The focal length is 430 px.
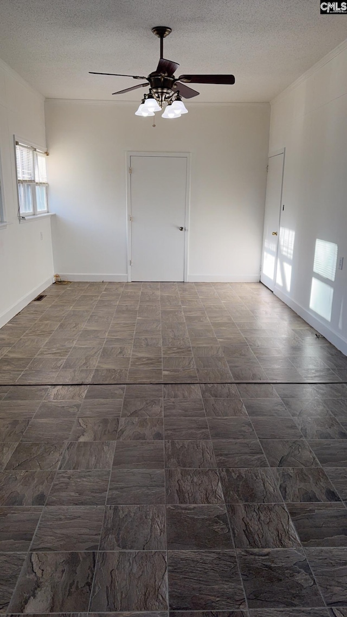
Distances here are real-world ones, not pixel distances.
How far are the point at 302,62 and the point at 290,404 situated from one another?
12.1ft

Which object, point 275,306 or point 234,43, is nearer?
point 234,43

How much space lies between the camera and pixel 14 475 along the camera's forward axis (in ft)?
7.20

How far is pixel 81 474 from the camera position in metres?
2.21

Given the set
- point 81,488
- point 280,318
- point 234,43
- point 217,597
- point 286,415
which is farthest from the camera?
point 280,318

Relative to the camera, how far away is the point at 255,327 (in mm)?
4746

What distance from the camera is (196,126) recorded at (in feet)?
21.5

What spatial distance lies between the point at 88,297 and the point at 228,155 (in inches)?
123

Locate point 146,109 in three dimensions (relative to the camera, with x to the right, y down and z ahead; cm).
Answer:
(-24, -177, 379)

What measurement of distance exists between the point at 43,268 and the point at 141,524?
513cm

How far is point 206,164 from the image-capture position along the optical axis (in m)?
6.71

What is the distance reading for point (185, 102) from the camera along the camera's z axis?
21.1ft

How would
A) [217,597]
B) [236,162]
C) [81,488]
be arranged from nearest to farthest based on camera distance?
[217,597] < [81,488] < [236,162]

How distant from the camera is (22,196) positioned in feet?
18.0

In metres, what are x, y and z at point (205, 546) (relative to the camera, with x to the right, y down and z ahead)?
(0.13, 0.99, 1.77)

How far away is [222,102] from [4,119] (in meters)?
3.29

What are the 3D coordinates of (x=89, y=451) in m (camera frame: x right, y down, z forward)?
(-0.47, 0.81, 2.40)

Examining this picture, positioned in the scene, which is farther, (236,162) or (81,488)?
(236,162)

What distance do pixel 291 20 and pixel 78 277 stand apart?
4.78 meters

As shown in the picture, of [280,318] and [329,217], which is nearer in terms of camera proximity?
[329,217]

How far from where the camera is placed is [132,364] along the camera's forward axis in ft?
11.9

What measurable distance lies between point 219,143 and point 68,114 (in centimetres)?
234

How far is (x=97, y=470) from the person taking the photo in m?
2.24
